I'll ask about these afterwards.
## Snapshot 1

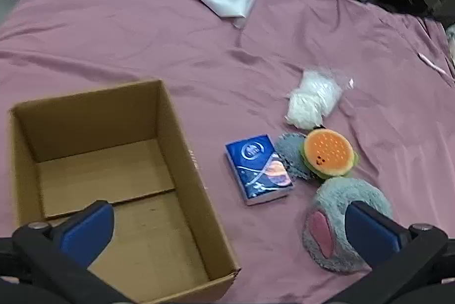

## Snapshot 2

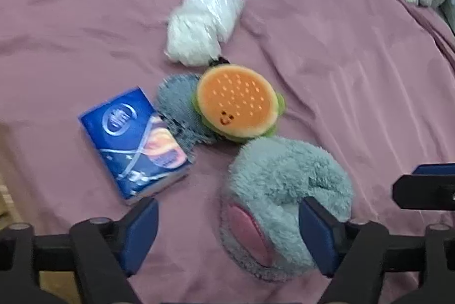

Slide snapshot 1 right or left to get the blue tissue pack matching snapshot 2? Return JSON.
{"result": "left"}
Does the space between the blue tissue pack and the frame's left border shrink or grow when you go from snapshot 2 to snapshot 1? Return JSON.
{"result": "grow"}
